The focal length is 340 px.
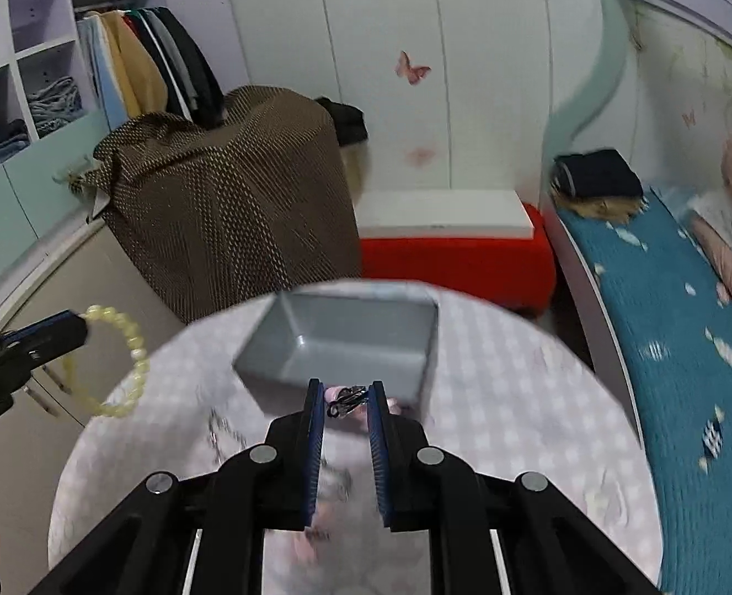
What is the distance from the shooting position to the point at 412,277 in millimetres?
1174

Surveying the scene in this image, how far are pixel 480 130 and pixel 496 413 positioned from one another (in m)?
1.164

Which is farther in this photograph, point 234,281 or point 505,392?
point 234,281

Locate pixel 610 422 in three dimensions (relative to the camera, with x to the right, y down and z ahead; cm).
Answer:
(20.7, 10.2, 21.7)

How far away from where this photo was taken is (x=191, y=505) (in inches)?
2.19

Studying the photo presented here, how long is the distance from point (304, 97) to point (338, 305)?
2.717 ft

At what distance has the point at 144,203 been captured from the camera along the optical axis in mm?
667

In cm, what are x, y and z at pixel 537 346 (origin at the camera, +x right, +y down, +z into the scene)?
(16.3, 4.6, 29.2)

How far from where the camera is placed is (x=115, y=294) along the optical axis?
0.733 meters

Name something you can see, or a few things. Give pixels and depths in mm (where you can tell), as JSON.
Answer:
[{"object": "blue sheet", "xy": [676, 361]}, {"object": "bracelet", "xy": [124, 366]}, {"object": "pale pink checked cloth", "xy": [510, 416], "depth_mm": 246}]

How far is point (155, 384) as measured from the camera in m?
0.320

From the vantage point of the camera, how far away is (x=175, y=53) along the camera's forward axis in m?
0.809

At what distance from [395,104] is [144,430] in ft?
4.052

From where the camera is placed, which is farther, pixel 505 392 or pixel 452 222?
pixel 452 222

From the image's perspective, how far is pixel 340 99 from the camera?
112.2cm

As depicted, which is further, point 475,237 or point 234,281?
point 475,237

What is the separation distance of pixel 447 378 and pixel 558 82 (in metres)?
1.224

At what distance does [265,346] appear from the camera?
0.280 metres
